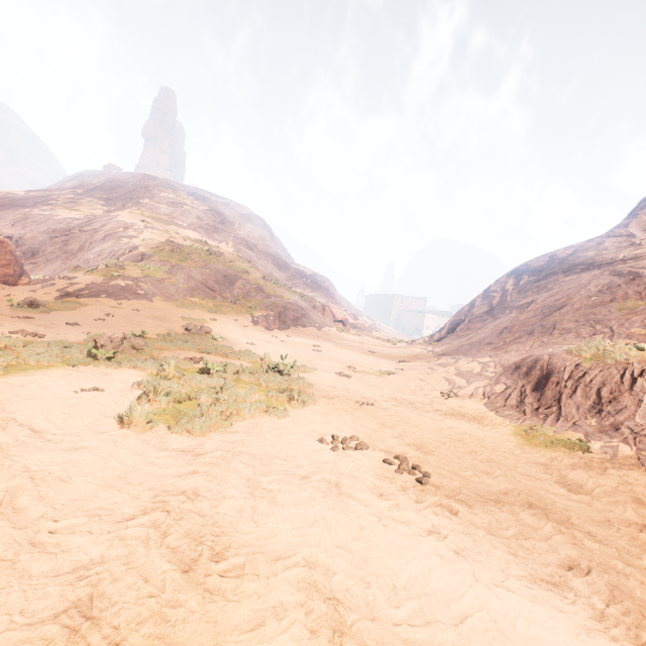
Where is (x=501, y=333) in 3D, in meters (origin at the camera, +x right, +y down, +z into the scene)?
(9.79, 0.58, 17.75)

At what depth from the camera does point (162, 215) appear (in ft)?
162

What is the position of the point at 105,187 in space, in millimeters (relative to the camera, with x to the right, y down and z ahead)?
(-40091, -25022, 59531)

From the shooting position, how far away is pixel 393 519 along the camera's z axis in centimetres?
353

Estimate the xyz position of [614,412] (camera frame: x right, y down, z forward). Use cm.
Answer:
(616, 189, 684)

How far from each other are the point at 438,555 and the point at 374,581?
33.1 inches

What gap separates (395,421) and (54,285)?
20.1 metres

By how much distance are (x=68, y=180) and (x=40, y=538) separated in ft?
303

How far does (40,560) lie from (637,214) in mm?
42575

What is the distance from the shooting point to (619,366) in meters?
7.50

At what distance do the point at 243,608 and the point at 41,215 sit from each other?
52.2 meters

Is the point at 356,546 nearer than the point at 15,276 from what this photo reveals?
Yes

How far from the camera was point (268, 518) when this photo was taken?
3.15 metres

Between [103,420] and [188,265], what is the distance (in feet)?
75.5

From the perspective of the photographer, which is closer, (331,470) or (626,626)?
(626,626)

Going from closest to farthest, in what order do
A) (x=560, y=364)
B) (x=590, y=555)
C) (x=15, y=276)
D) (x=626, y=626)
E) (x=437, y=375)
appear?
(x=626, y=626), (x=590, y=555), (x=560, y=364), (x=437, y=375), (x=15, y=276)

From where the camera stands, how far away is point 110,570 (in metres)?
2.31

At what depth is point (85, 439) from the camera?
4070 mm

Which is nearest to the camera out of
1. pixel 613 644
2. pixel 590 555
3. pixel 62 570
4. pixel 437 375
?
pixel 62 570

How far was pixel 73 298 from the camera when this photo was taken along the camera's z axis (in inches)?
677

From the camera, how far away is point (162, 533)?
2.76 metres

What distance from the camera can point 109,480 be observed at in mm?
3352
